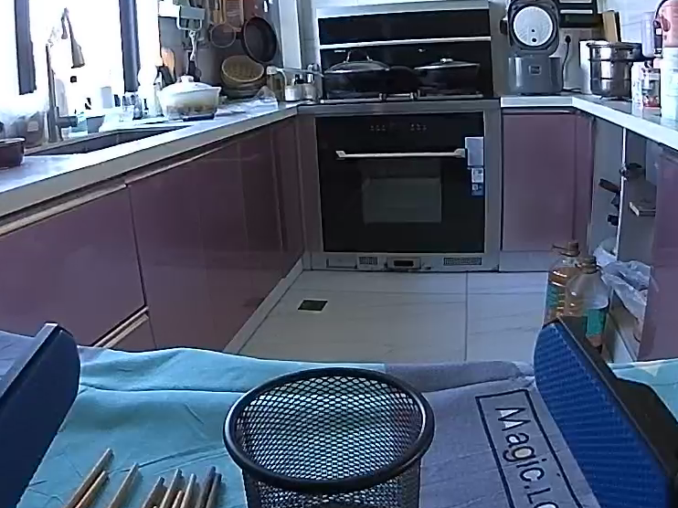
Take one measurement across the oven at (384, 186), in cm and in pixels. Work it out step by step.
Physical span ≈ 80.0 cm
Edge pixels: (319, 186), (496, 186)
Span in the image = 496 - 319 = 177 px
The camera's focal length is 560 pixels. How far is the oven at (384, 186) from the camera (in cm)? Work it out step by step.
Distance from the camera = focal length · physical span / span in the image = 560 · 80.0 / 177 = 253.1 cm
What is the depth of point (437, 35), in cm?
268.8
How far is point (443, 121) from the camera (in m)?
2.382
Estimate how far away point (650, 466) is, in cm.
6.3
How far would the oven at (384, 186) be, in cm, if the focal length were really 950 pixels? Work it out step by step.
Distance from the camera = focal length · physical span / span in the image = 950 · 80.0 / 177 = 429.4 cm
